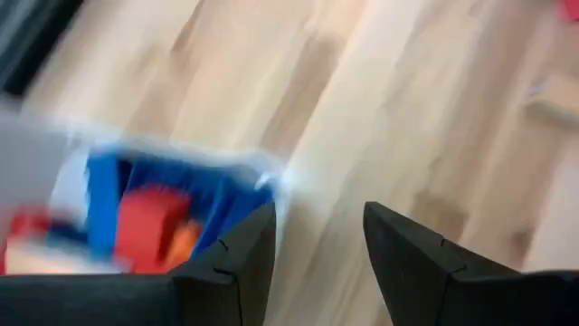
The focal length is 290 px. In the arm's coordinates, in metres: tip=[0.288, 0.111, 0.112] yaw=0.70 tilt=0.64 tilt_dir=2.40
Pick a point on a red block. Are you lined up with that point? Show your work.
Red block: at (154, 208)
Spot straight below the gripper: (321, 233)
Offset right in the picture ≈ -0.100 m
Offset up in the picture ≈ 0.012 m
Picture right, in the arm's axes = (cos(yaw), sin(yaw)) = (cos(0.70), sin(0.70)) = (0.765, 0.644)
Picture up, in the arm's axes = (-sin(yaw), cos(yaw)) = (-0.644, 0.765)
Move = offset right · picture right + offset up · picture up = -0.100 · (0.765, 0.644) + 0.012 · (-0.644, 0.765) = (-0.084, -0.055) m
Target = tip + move = (0.288, 0.111) + (-0.084, -0.055) = (0.204, 0.056) m
Length of the move = √((-0.084)² + (-0.055)²) = 0.100 m
Lined up (within 0.02 m)? 0.100 ≥ 0.02, so no
